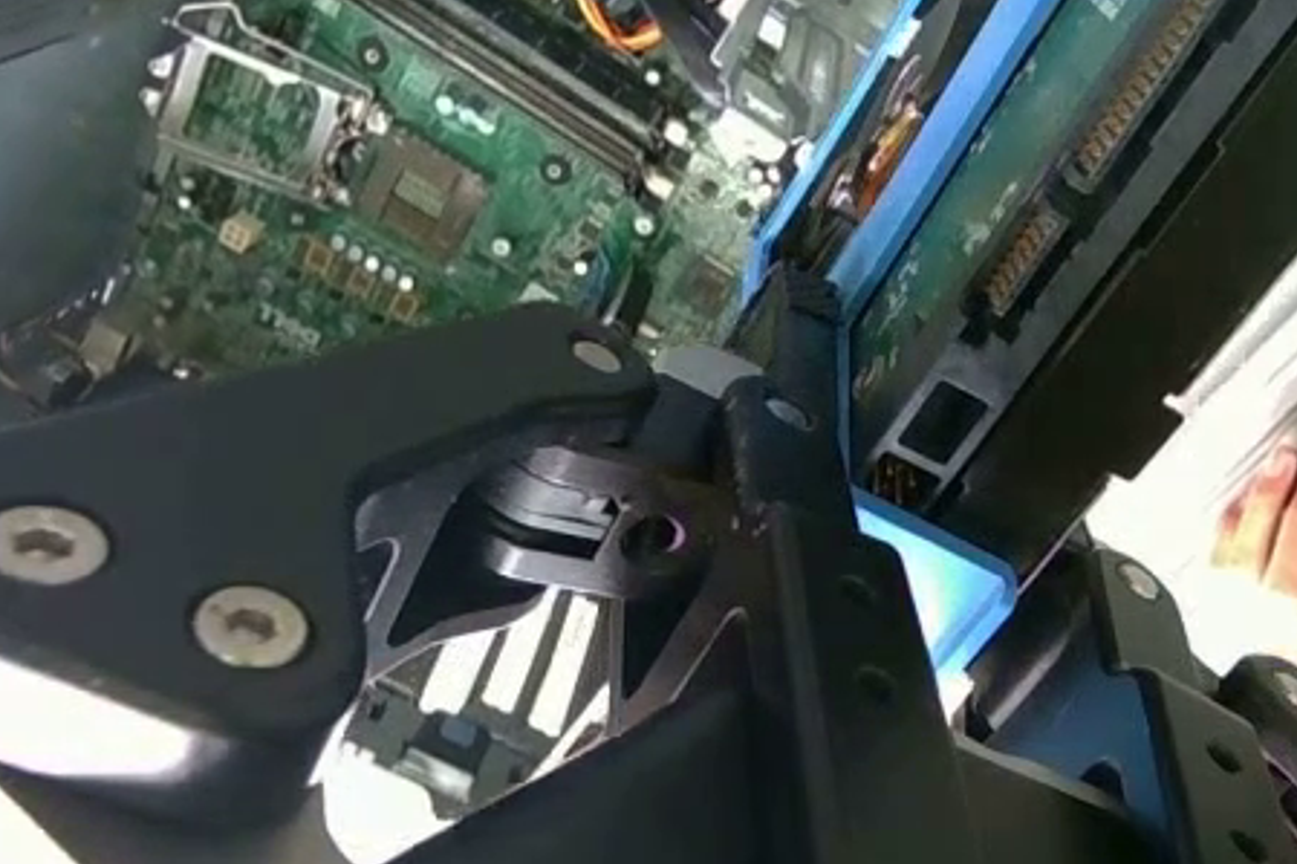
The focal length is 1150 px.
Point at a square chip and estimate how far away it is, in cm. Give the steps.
Position in the image: (428, 197)
Endpoints: (372, 169), (472, 223)
Apparent size = sqrt((472 - 372)^2 + (223 - 169)^2) = 114 px
True size ≈ 4.1 cm
Distance from the camera = focal length * true size / apparent size = 1150 * 4.1 / 114 = 41.4 cm
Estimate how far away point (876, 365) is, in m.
0.136
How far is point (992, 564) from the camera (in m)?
0.126
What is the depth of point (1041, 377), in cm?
12.1
